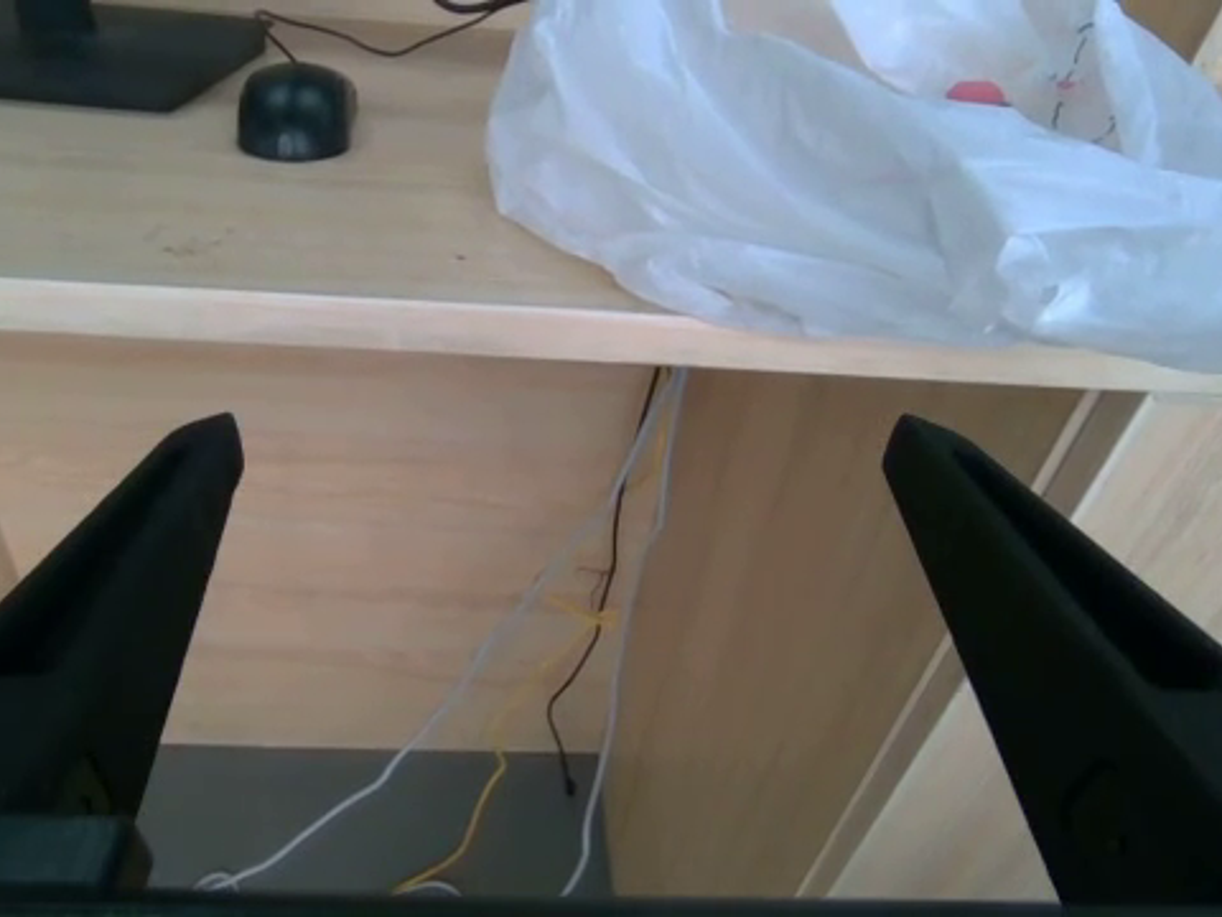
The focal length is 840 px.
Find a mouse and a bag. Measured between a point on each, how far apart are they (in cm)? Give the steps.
Mouse: pixel (296, 103), depth ≈ 36.6 cm
Bag: pixel (800, 199), depth ≈ 23.4 cm
Gap in the image plane ≈ 19.4 cm
Depth gap = 36.6 - 23.4 = 13.2 cm
Distance = sqrt(gap in the image plane^2 + depth gap^2) = sqrt(19.4^2 + 13.2^2) = 23.5 cm
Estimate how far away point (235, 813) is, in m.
1.059
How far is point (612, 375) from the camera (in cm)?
81.1
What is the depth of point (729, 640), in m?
0.671
